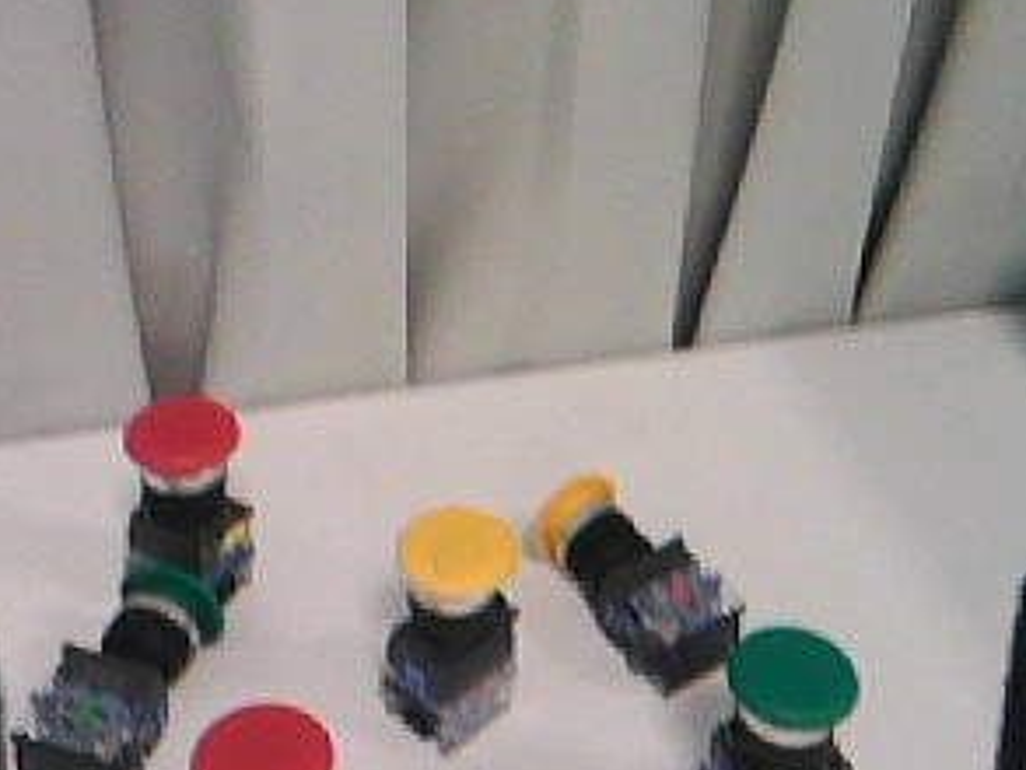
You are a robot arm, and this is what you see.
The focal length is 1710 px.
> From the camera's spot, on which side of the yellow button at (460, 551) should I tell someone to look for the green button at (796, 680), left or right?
right
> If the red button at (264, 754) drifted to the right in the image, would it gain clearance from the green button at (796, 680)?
no
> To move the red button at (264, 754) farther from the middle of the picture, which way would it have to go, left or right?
left
